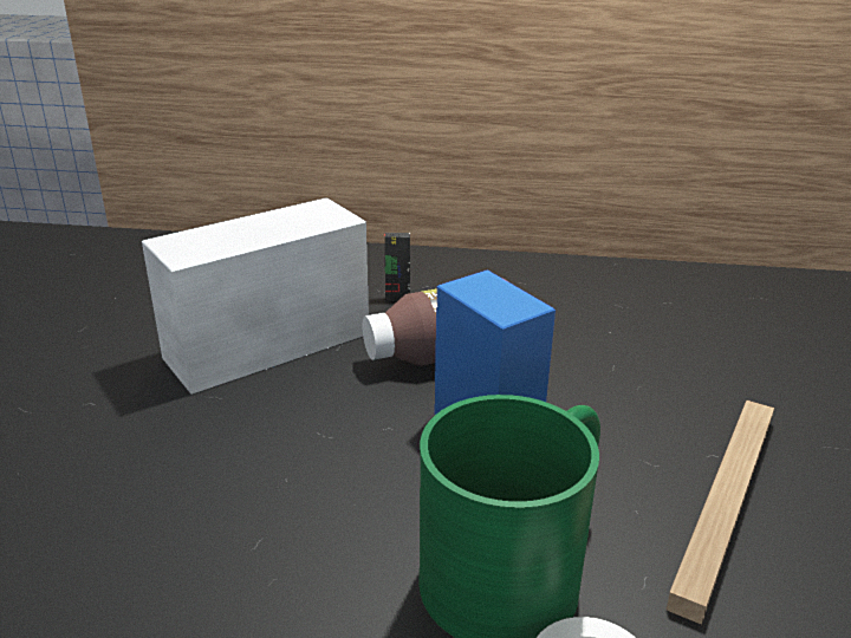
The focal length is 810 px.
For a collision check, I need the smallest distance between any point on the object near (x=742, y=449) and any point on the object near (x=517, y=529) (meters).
0.040

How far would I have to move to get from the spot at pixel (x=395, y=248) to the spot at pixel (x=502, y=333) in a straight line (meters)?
0.214

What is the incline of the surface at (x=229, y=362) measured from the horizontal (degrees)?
90

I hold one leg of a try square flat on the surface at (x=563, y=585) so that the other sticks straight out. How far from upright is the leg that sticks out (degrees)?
90

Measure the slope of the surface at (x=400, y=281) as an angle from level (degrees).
90

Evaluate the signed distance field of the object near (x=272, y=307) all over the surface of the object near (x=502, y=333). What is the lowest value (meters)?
0.109

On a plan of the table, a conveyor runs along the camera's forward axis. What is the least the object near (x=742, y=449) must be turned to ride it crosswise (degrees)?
60

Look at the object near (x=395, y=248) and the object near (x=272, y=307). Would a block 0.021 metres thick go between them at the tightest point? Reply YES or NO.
YES

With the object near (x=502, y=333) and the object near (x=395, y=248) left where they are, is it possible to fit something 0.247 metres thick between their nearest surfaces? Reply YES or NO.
NO

